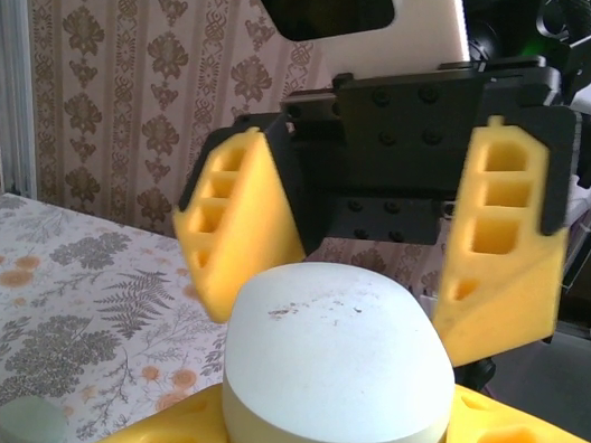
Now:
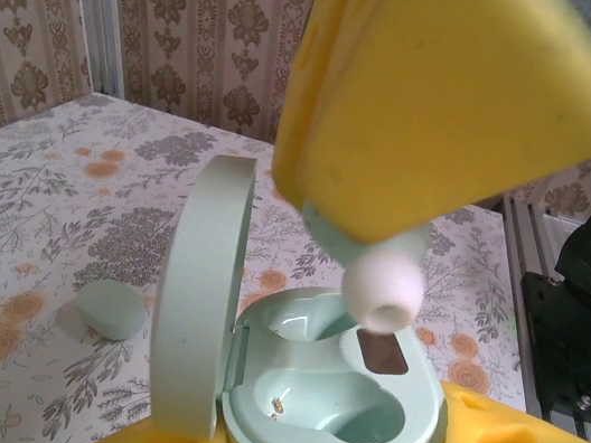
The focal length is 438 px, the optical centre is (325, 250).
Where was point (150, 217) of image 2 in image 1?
[67, 325]
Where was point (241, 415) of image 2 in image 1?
moved
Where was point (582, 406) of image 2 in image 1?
out of view
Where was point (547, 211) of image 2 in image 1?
[424, 292]
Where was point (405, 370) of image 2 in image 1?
moved
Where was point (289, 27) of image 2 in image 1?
[198, 141]
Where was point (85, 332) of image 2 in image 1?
out of view
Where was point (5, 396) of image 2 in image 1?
out of view
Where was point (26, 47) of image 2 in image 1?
out of view
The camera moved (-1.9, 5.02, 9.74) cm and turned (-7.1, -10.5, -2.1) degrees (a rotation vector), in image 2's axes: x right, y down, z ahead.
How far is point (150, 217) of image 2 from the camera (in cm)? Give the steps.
Match in image 1: (67, 325)
Lens distortion: small
Without the rotation = (67, 325) rotated by (7.1, 10.5, 2.1) degrees = (167, 259)
Parallax in y = 259 - 217 = 42 px
Pixels from centre = 259 - 250 = 9 px
Depth = (focal length * move down - pixels from centre * move ahead) / parallax = (438 * 5.02 - 9 * 9.74) / 42 = (2198.76 - 87.66) / 42 = 2111.1 / 42 = 50.3 cm
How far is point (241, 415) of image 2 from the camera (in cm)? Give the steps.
Match in image 1: it moved, so can't triangulate
Depth by eye: about 6.8 cm
